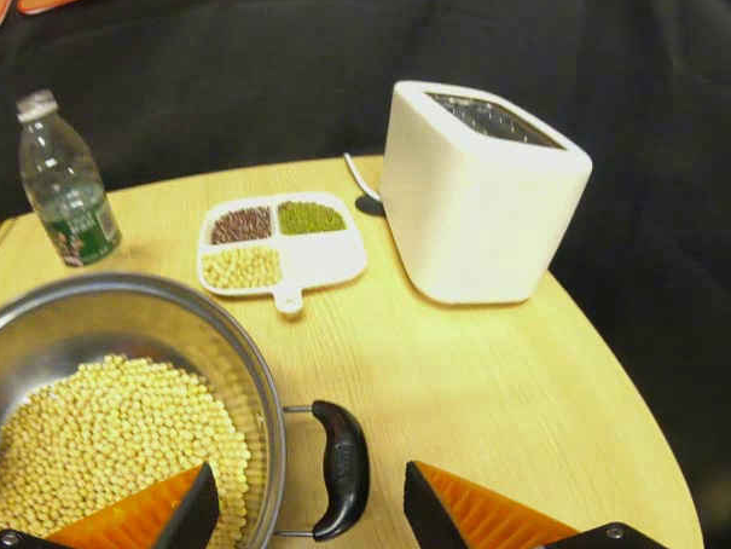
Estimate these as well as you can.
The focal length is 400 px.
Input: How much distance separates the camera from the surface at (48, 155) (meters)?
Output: 0.183
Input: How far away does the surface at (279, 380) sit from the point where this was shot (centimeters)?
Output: 24.4
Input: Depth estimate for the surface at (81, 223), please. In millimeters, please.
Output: 219
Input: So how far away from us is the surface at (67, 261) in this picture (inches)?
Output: 9.0
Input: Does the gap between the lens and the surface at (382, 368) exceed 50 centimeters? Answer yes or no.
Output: No.
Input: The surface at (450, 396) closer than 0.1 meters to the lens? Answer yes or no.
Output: No.
